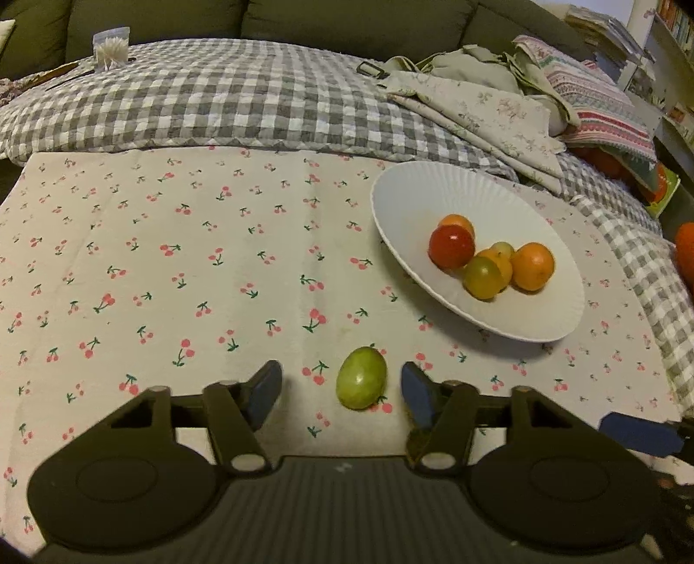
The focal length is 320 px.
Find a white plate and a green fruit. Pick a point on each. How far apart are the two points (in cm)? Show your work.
White plate: at (413, 195), depth ≈ 28.3 cm
Green fruit: at (362, 372), depth ≈ 17.2 cm
Offset in the image plane ≈ 14.3 cm
Depth offset = 28.3 − 17.2 = 11.1 cm
Straight-line distance = √(offset in the image plane² + depth offset²) = √(14.3² + 11.1²) = 18.1 cm
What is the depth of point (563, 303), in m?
0.23
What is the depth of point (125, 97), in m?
0.28
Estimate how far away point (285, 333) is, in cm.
19.9
